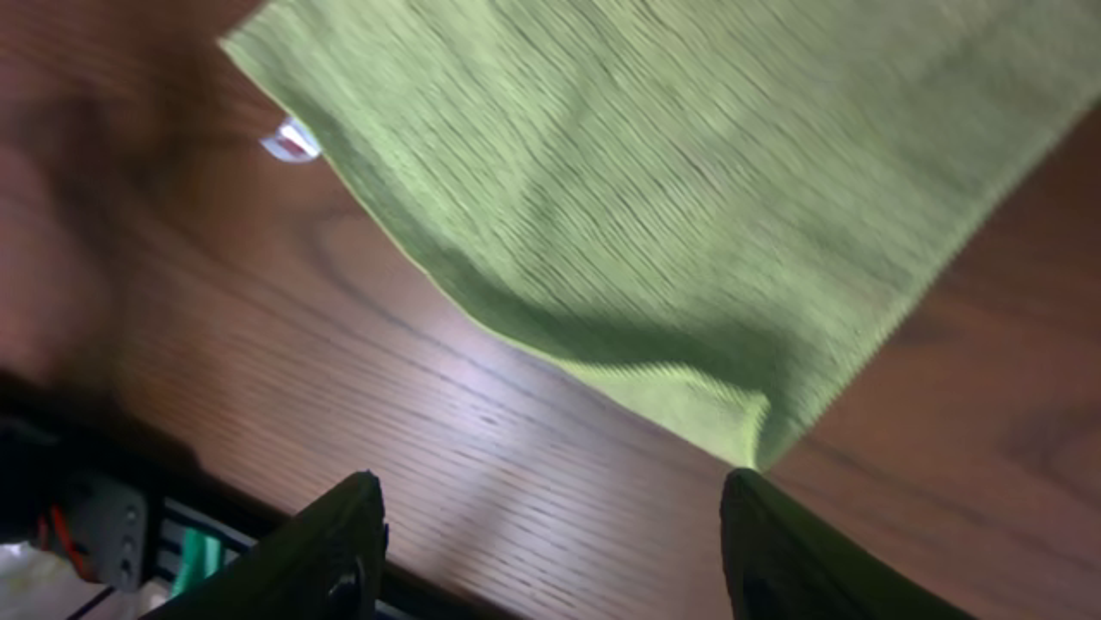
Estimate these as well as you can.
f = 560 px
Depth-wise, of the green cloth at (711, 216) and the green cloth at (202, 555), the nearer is the green cloth at (711, 216).
